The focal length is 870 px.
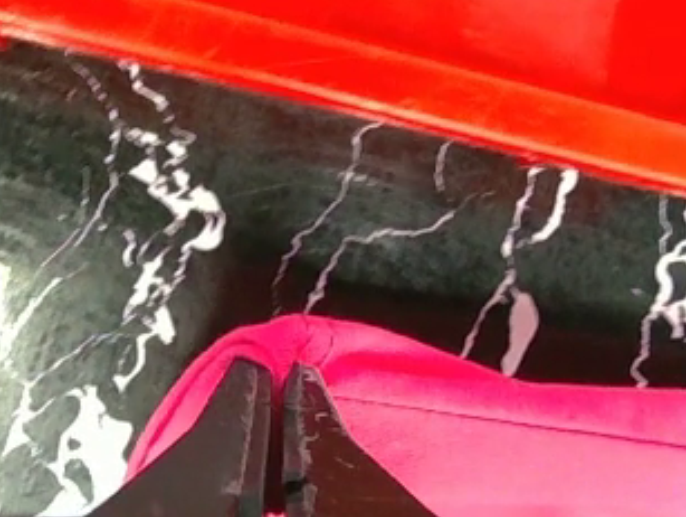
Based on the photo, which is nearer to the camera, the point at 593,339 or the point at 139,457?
the point at 139,457

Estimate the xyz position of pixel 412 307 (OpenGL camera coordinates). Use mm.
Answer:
(20, -15, -258)

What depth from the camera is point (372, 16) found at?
0.246 meters

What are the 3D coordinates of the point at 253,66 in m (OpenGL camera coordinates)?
(-0.017, 0.037, -0.166)

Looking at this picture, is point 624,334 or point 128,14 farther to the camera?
point 624,334

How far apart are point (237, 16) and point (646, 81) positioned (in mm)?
146

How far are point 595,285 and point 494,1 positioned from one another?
0.090m

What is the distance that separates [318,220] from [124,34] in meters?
0.101

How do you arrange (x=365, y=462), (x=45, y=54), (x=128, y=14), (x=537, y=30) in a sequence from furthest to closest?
(x=537, y=30), (x=45, y=54), (x=128, y=14), (x=365, y=462)

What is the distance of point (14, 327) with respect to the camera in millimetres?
235

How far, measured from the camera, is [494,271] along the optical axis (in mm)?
263

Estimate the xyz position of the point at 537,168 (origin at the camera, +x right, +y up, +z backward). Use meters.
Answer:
(0.058, 0.027, -0.265)

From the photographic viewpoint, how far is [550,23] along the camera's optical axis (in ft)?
0.839

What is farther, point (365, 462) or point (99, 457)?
point (99, 457)

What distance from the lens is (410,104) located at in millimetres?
173

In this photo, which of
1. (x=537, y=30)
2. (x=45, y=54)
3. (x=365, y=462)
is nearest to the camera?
(x=365, y=462)

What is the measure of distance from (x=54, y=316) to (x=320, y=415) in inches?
5.64

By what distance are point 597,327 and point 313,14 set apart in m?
0.127

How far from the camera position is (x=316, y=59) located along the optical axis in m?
0.169

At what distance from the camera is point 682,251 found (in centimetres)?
27.6

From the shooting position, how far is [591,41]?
258 mm

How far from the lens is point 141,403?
243mm
